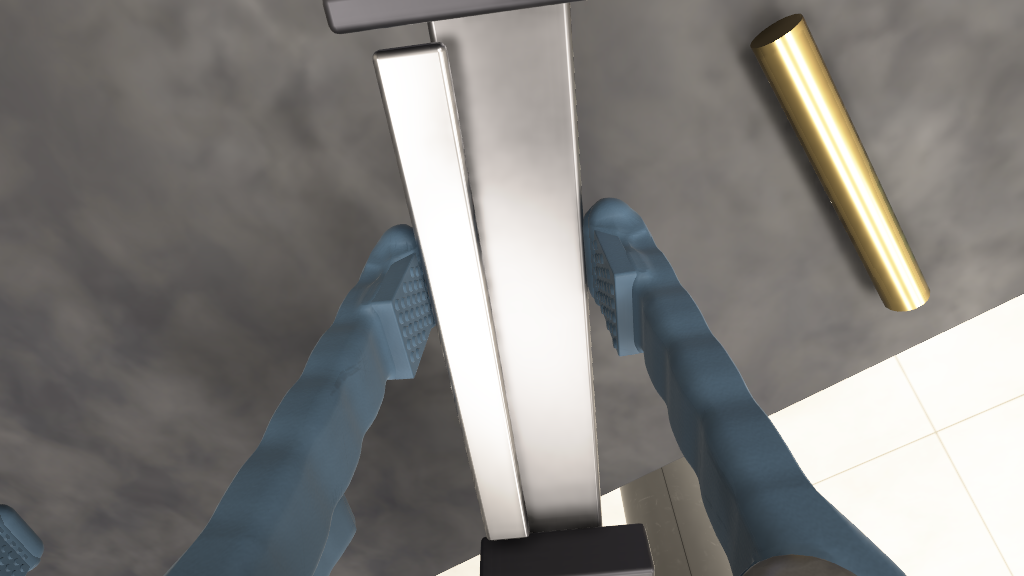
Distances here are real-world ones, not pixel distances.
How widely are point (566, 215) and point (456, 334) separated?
5.0 centimetres

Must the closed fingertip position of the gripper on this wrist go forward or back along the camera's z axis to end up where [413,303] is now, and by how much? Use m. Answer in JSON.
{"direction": "back", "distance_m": 0.019}

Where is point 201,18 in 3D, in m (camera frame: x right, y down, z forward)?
(-0.125, -0.108, 0.227)

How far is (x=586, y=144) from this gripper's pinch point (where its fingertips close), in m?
0.099

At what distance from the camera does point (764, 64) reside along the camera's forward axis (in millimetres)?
221

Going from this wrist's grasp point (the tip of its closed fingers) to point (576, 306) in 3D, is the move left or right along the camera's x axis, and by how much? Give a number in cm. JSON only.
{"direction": "right", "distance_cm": 2.1}

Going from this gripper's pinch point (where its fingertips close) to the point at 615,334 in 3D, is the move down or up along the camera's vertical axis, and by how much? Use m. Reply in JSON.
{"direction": "down", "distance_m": 0.020}

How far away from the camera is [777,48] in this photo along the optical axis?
21.3 cm

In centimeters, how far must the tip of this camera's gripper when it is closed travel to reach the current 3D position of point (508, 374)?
4.2

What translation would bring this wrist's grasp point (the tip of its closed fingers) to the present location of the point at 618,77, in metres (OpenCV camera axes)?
(0.045, -0.080, 0.060)

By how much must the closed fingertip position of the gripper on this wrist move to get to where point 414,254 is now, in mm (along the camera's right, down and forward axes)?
(-27, -1, -14)

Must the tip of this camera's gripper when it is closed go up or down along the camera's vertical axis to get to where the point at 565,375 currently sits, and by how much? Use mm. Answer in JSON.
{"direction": "down", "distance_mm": 39}

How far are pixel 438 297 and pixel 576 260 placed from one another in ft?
0.141

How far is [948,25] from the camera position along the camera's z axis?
0.225 m

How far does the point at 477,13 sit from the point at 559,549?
20.3 centimetres

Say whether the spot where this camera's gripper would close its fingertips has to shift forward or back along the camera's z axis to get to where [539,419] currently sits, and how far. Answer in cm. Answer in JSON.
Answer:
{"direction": "forward", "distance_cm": 3.0}

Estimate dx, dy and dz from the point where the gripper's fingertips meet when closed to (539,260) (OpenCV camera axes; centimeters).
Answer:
(0.9, 0.0, -0.5)

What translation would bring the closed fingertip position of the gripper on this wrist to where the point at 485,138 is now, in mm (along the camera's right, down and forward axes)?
(-7, -32, -25)

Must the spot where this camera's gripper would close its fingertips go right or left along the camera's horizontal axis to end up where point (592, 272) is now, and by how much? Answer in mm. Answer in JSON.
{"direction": "right", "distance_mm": 25}

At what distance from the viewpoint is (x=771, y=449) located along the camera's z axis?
0.087 metres
